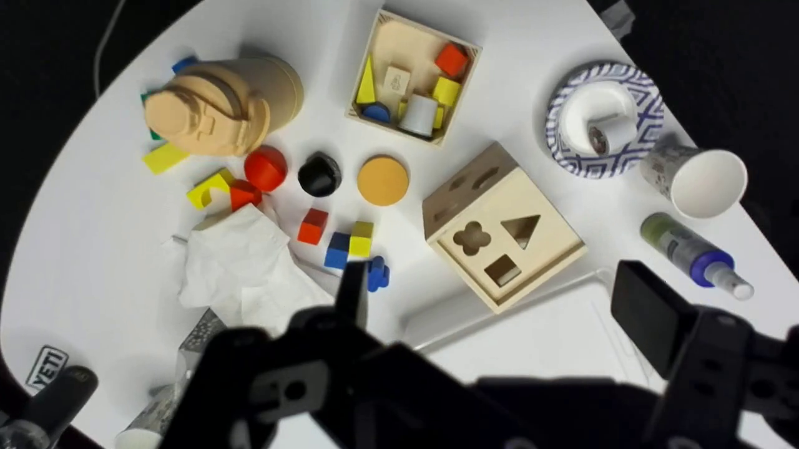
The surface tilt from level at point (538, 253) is 1°.
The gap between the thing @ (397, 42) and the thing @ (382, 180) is 0.04 metres.
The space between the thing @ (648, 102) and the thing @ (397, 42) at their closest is 0.11 metres.
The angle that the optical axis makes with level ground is 69°.
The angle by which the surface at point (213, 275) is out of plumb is 75°.
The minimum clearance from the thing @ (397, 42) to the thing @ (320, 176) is 0.07 metres.
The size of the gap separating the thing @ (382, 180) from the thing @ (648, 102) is 0.19 metres.
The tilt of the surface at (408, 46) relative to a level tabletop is 2°.
